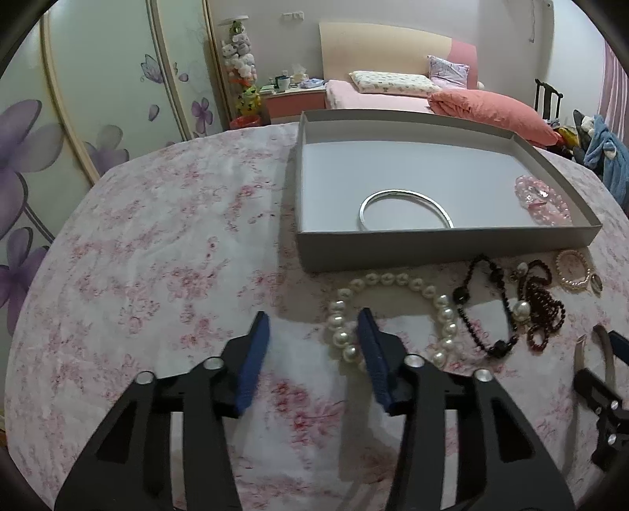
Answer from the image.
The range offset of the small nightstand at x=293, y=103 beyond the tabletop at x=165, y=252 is 140.6 cm.
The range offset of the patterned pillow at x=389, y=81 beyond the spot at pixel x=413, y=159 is 111.3 cm.
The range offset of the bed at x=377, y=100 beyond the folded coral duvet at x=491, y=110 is 48.1 cm.
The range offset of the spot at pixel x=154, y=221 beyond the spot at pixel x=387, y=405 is 13.4 cm.
